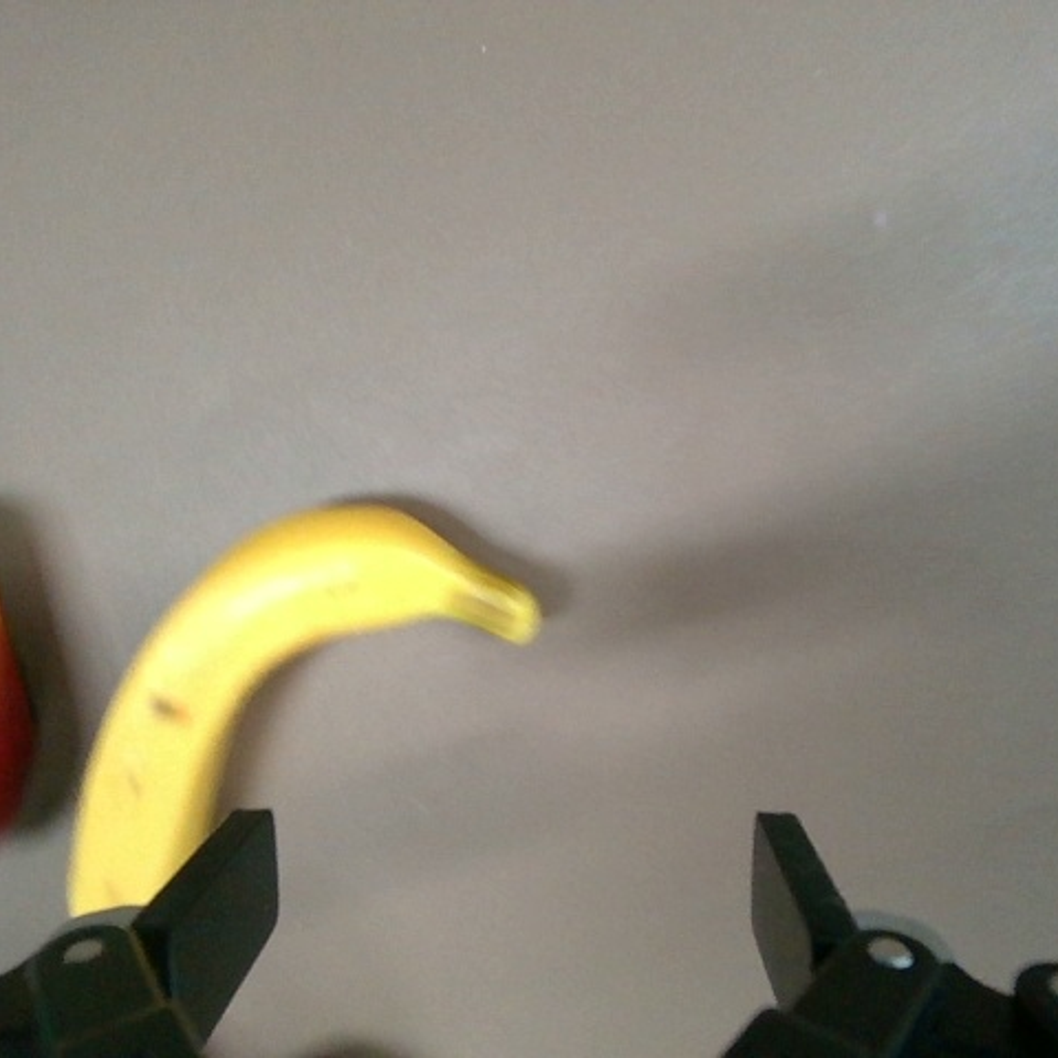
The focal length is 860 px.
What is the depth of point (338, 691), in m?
0.284
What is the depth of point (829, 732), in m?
0.267
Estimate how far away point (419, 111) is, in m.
0.255
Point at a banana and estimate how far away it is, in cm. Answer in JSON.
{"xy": [322, 574], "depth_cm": 24.3}
